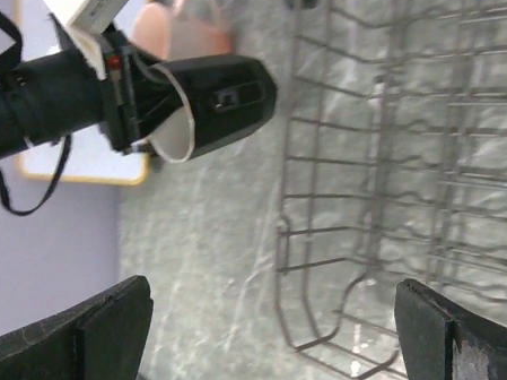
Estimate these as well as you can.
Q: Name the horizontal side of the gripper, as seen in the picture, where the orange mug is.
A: left
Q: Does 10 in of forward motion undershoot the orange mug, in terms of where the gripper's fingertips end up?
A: Yes.
